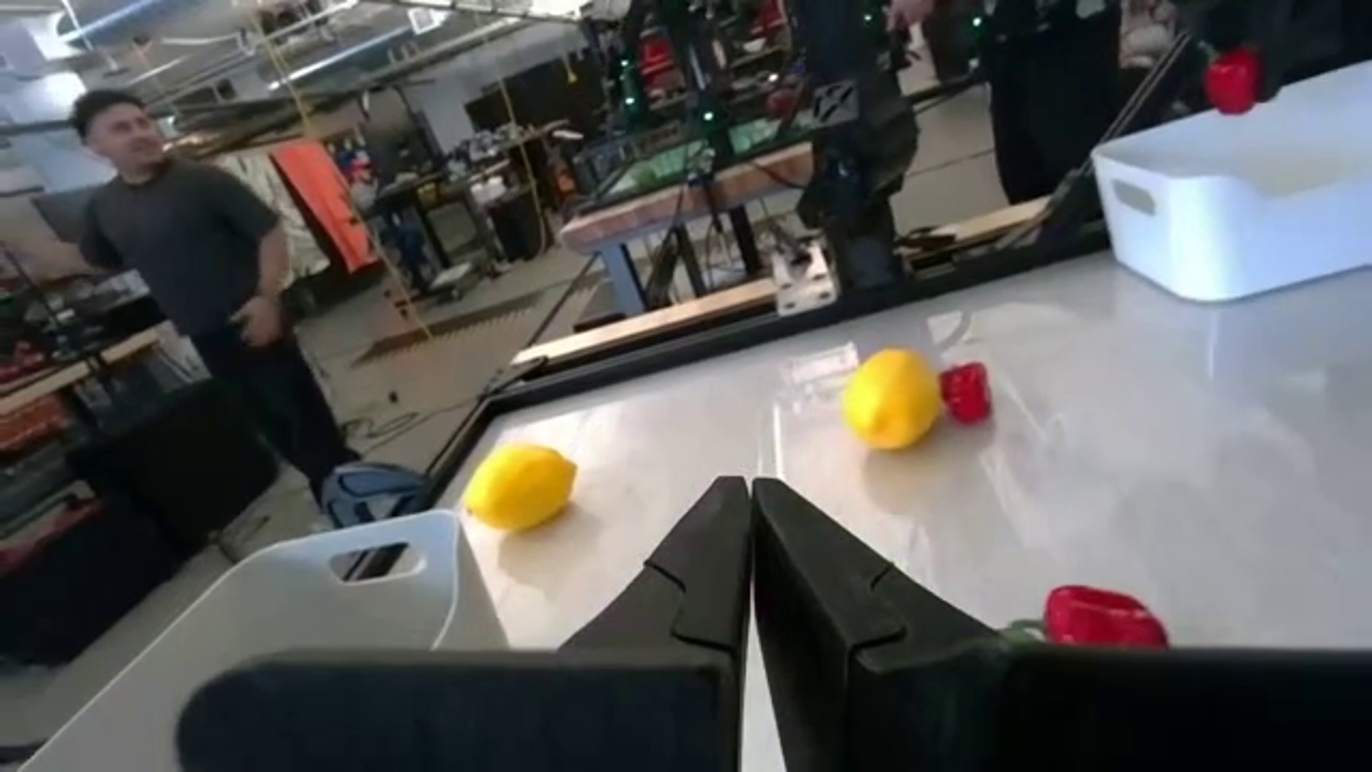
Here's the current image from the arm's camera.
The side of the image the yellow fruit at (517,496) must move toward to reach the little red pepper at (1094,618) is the right.
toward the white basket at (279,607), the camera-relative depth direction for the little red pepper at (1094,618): farther
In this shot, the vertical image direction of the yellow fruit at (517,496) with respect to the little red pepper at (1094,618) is up.
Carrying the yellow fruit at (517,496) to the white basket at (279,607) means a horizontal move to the left in the frame.
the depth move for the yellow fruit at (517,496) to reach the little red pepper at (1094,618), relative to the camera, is closer
